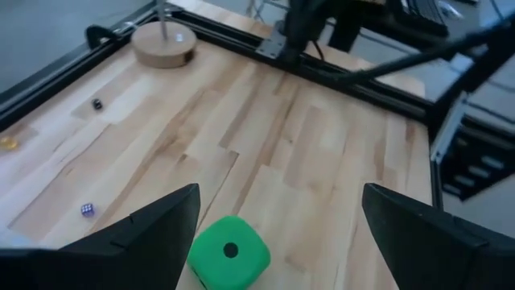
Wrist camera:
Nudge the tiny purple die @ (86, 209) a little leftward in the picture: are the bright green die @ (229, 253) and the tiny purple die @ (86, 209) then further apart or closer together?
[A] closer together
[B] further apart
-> [B] further apart
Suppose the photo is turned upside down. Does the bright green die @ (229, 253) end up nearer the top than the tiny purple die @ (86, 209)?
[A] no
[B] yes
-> [B] yes
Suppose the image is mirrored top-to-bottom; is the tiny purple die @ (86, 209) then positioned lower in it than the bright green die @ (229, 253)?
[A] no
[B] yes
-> [B] yes
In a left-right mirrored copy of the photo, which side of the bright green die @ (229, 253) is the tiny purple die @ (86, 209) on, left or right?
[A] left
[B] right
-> [B] right
